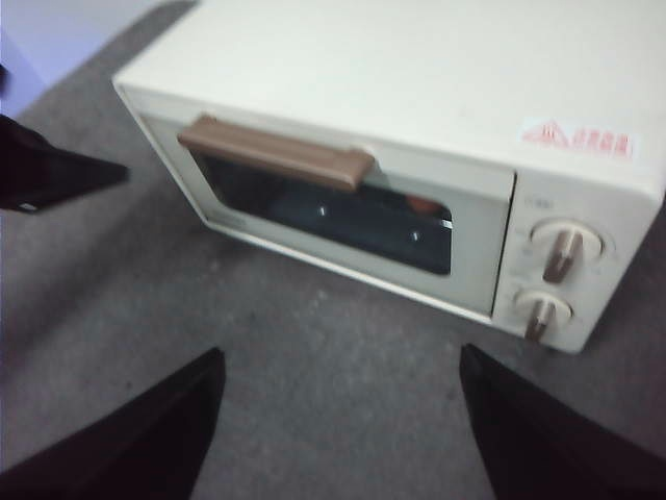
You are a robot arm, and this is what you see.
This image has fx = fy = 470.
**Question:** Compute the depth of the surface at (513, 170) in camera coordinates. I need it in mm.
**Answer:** The camera is 234 mm from the surface at (513, 170).

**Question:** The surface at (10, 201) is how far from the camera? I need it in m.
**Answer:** Approximately 0.306 m.

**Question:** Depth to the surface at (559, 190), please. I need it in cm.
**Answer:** About 23.1 cm from the camera.

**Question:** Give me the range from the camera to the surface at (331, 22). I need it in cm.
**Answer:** The camera is 34.0 cm from the surface at (331, 22).

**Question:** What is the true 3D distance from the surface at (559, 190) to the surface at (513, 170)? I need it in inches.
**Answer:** 0.9 in or so.

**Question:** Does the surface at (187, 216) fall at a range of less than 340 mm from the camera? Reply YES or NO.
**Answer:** NO

